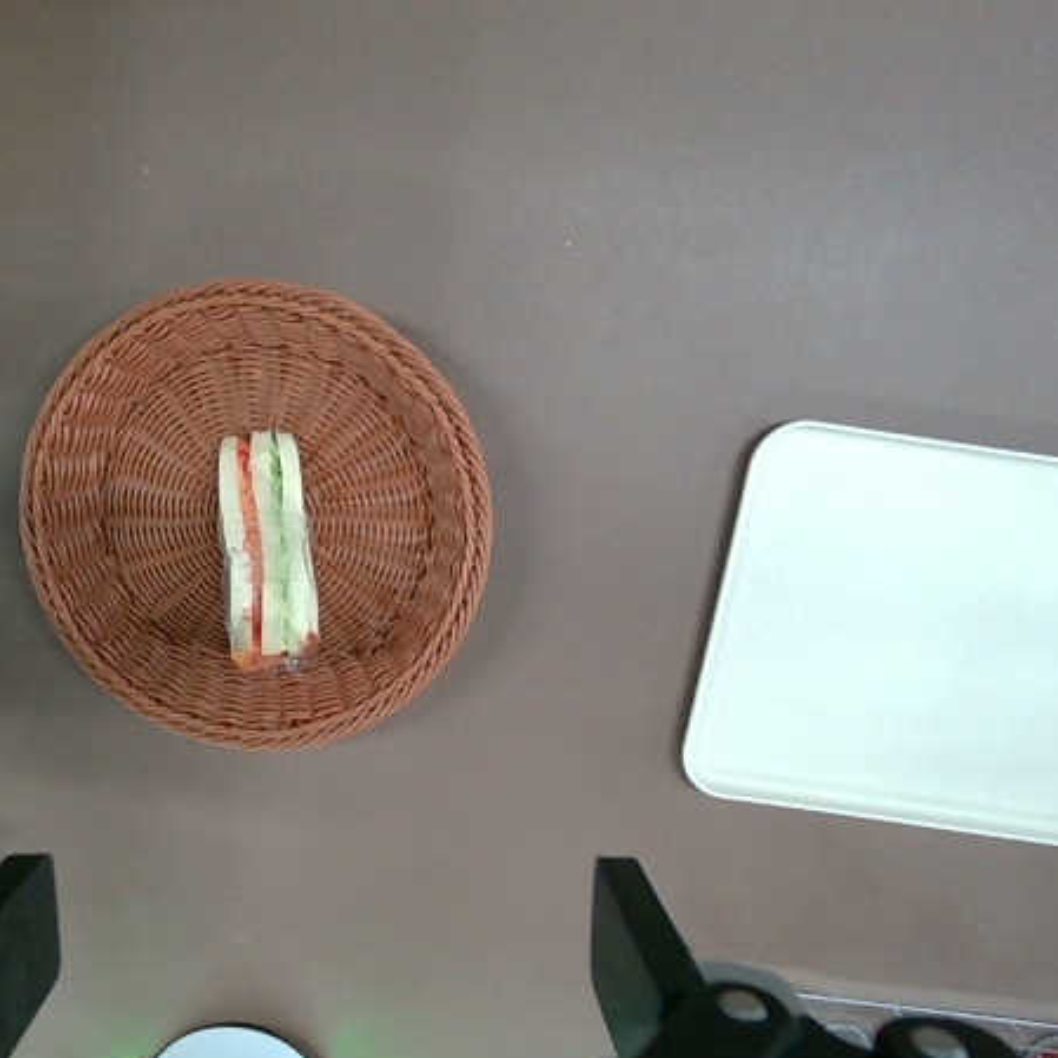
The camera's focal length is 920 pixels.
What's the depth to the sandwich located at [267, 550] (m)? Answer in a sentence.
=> The distance from the camera to the sandwich located at [267, 550] is 0.534 metres.
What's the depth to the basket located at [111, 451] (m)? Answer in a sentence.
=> The distance from the camera to the basket located at [111, 451] is 0.598 metres.
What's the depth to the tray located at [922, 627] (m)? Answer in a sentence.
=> The distance from the camera to the tray located at [922, 627] is 0.614 metres.
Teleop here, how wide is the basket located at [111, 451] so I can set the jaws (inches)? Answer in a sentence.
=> Width-wise, the basket located at [111, 451] comes in at 11.4 inches.
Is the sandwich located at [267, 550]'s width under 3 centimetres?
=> No
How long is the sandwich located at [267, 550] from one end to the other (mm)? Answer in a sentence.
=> Judging from the image, the sandwich located at [267, 550] is about 149 millimetres long.
